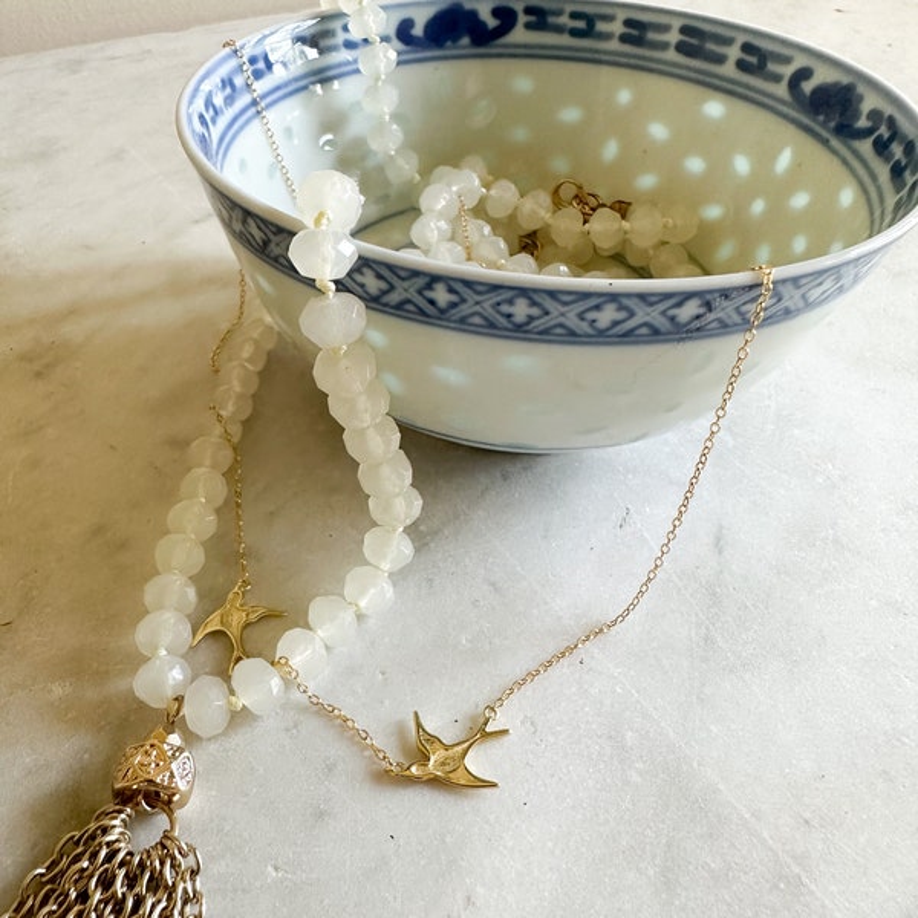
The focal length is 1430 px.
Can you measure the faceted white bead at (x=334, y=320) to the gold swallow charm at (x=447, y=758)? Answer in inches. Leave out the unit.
2.6
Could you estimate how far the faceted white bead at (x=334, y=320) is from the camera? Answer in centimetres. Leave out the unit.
21.2
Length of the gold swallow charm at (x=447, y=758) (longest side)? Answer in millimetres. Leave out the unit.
18
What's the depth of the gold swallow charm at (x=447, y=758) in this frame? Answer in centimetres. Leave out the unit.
21.3
